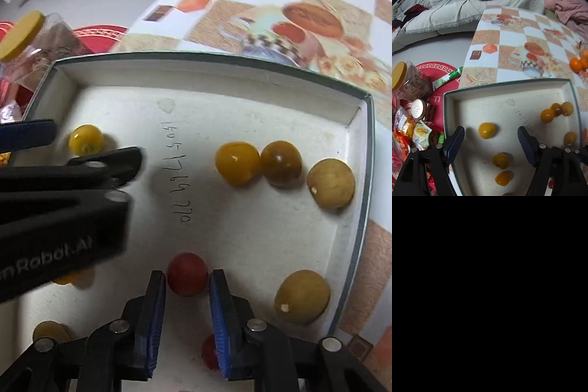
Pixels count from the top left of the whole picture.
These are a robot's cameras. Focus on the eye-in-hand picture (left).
The white tray located at (361, 166) appears at a camera distance of 11 cm.
The spot at (304, 122) appears at a camera distance of 14 cm.
The red tomato located at (187, 274) appears at a camera distance of 11 cm.
The spot at (265, 310) appears at a camera distance of 12 cm.
The spot at (171, 54) appears at a camera distance of 13 cm.
The spot at (85, 109) appears at a camera distance of 17 cm.
The depth of the spot at (171, 346) is 12 cm.
